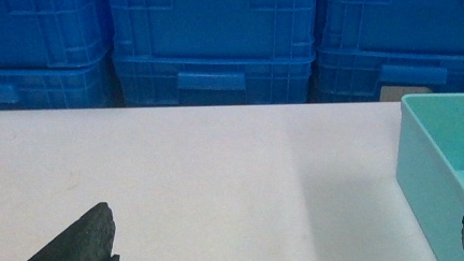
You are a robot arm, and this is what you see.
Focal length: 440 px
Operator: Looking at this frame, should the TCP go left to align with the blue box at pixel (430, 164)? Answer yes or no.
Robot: No.
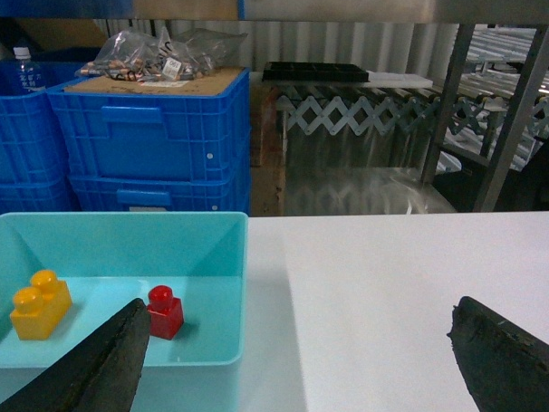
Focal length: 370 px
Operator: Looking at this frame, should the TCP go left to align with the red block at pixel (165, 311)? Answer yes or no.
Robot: Yes.
